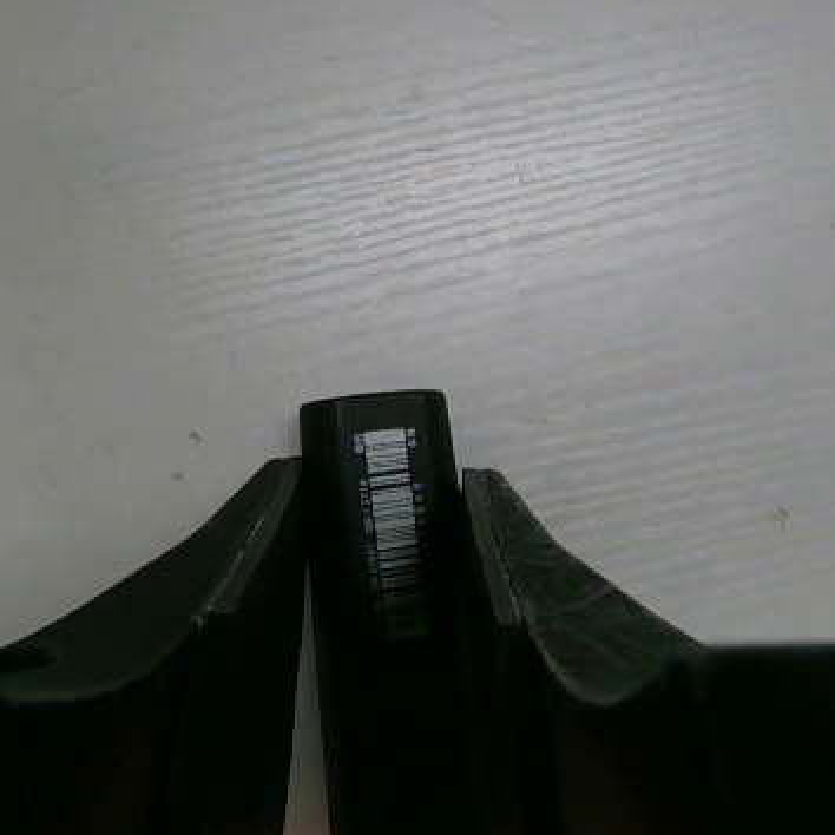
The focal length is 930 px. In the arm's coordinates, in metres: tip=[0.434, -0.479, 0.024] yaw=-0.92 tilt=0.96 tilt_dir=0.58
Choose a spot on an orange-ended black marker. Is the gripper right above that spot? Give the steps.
Orange-ended black marker: at (380, 465)
Where the gripper would land: (385, 484)
Gap right in the image ≈ -0.001 m
Gap up in the image ≈ 0.003 m
Image right, in the arm's axes = (cos(yaw), sin(yaw)) = (cos(-0.92), sin(-0.92)) = (0.606, -0.796)
Image up, in the arm's axes = (-sin(yaw), cos(yaw)) = (0.796, 0.606)
Move = gap right · image right + gap up · image up = -0.001 · (0.606, -0.796) + 0.003 · (0.796, 0.606) = (0.002, 0.003) m
Target = tip + move = (0.434, -0.479) + (0.002, 0.003) = (0.436, -0.476) m
Distance to move = √(0.002² + 0.003²) = 0.004 m
Lined up (within 0.02 m)? 0.004 < 0.02, so yes
